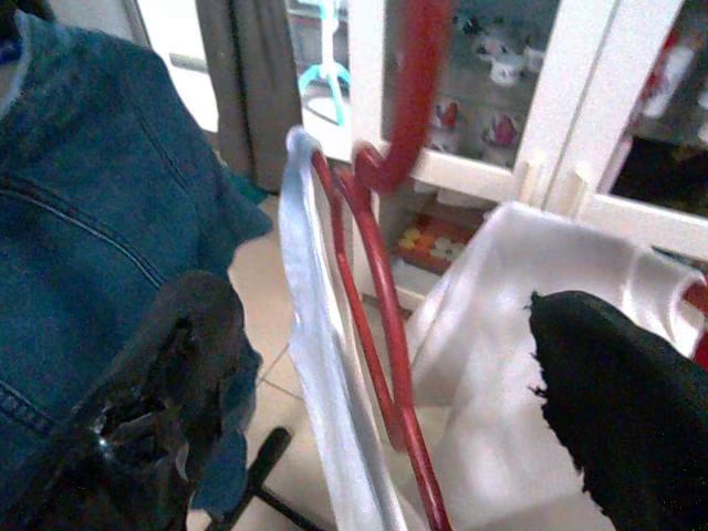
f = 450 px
pixel column 63, row 201 further from lens than pixel column 201, row 311
Options: No | Yes
Yes
Give me the range from the camera to pixel column 614, row 345.
Options: 4.6cm | 2.8cm | 7.6cm | 12.5cm
7.6cm
depth of pixel column 476, row 138 relative to pixel column 426, row 108, how much more
Options: 36.4cm | 66.1cm
66.1cm
hey which is further back, pixel column 45, row 79 or pixel column 564, row 397
Options: pixel column 564, row 397 | pixel column 45, row 79
pixel column 45, row 79
What is the distance between pixel column 476, row 138 and pixel column 45, row 79, measured point to point?
Options: 64.6cm | 44.9cm | 31.2cm
64.6cm
